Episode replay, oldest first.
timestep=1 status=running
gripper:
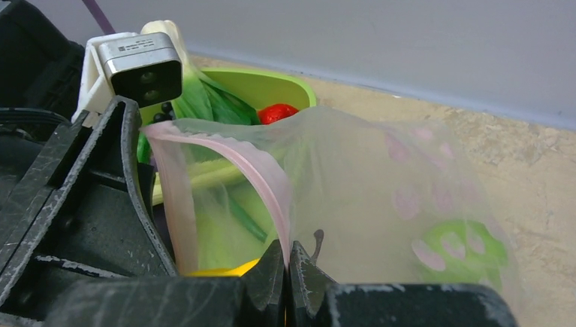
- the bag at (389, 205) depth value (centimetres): 36.5
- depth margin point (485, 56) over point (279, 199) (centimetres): 28.6
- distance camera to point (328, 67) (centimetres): 54.8
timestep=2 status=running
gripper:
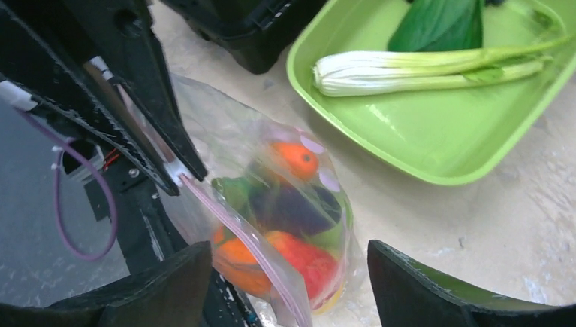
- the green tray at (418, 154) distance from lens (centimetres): 42.4
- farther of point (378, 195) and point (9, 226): point (9, 226)
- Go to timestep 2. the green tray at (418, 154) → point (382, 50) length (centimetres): 16.7
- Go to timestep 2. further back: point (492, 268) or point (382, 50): point (382, 50)
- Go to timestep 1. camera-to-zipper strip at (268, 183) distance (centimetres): 12.5
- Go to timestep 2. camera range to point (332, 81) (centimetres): 43.7
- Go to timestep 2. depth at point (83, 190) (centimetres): 49.3
